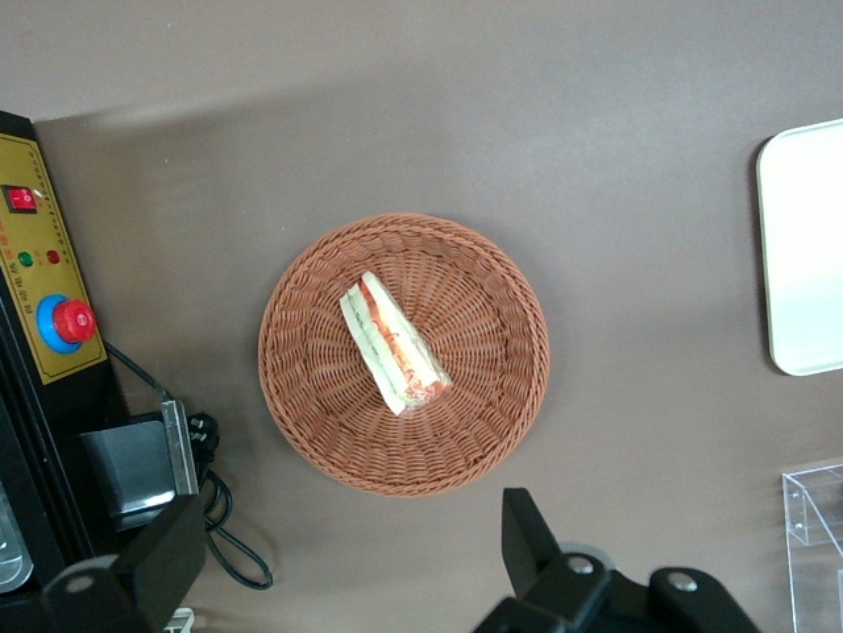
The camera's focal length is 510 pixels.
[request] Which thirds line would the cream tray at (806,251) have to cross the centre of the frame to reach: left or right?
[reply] Left.
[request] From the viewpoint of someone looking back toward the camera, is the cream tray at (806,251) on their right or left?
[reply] Left.
